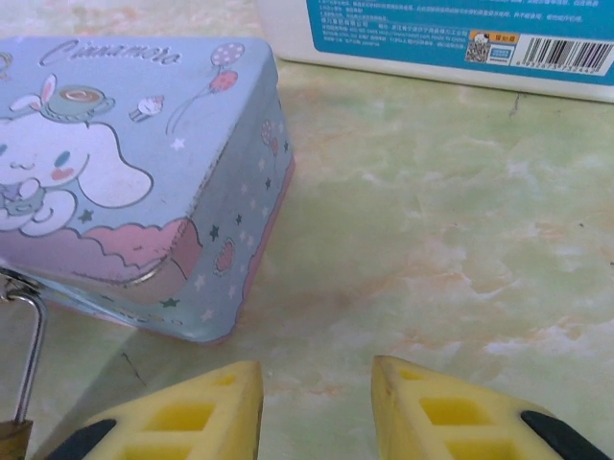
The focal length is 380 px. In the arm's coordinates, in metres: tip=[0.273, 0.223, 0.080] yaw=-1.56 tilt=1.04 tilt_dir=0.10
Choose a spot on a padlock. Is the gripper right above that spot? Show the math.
Padlock: pixel (17, 289)
Where the gripper would land: (343, 417)
Gap right in the image ≈ -0.133 m
Gap up in the image ≈ 0.046 m
Image right, in the arm's axes = (cos(yaw), sin(yaw)) = (cos(-1.56), sin(-1.56)) = (0.011, -1.000)
Image up, in the arm's axes = (-sin(yaw), cos(yaw)) = (1.000, 0.011)
Move = gap right · image right + gap up · image up = -0.133 · (0.011, -1.000) + 0.046 · (1.000, 0.011) = (0.045, 0.134) m
Target = tip + move = (0.273, 0.223) + (0.045, 0.134) = (0.318, 0.357) m
Distance to move = √(0.045² + 0.134²) = 0.141 m
Lined up (within 0.02 m)? 0.141 ≥ 0.02, so no
